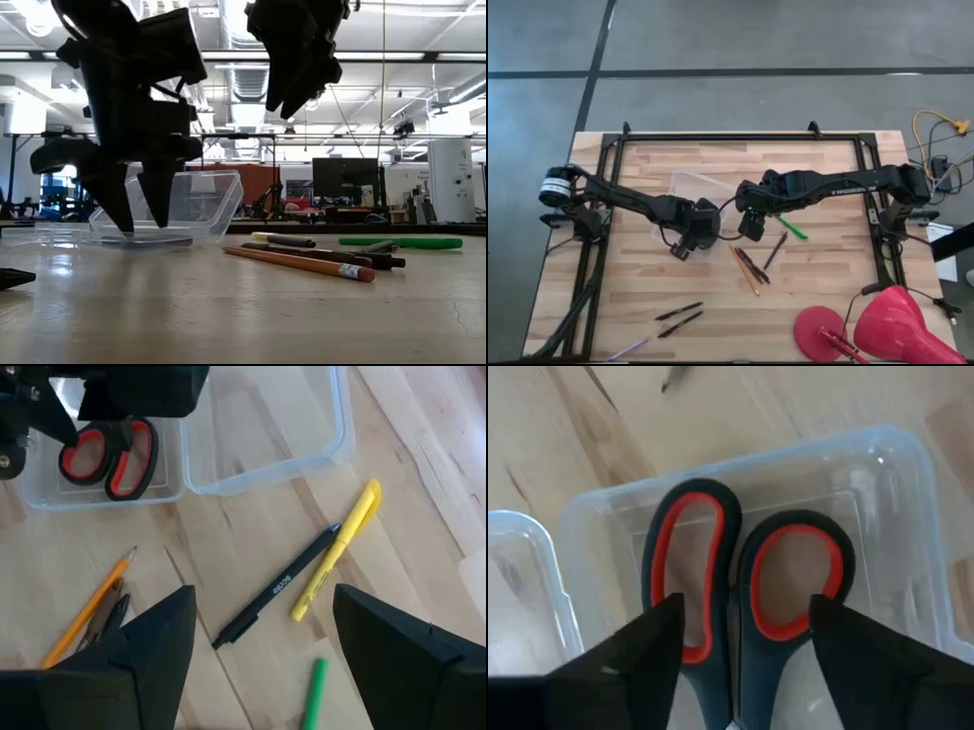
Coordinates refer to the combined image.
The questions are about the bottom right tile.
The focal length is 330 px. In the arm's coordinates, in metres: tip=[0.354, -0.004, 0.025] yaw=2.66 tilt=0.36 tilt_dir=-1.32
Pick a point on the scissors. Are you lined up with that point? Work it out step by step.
Scissors: pixel (740, 603)
Spot straight below the gripper: (750, 604)
Gap right in the picture ≈ -0.004 m
Gap up in the picture ≈ -0.001 m
Picture right, in the arm's axes = (cos(yaw), sin(yaw)) = (cos(2.66), sin(2.66)) = (-0.886, 0.463)
Picture up, in the arm's axes = (-sin(yaw), cos(yaw)) = (-0.463, -0.886)
Move = gap right × picture right + gap up × picture up = -0.004 × (-0.886, 0.463) + (-0.001) × (-0.463, -0.886) = (0.004, -0.001) m
New position = tip + move = (0.354, -0.004) + (0.004, -0.001) = (0.358, -0.005) m
Distance to move = √(0.004² + (-0.001)²) = 0.004 m
Lined up (within 0.02 m)? 0.004 < 0.02, so yes
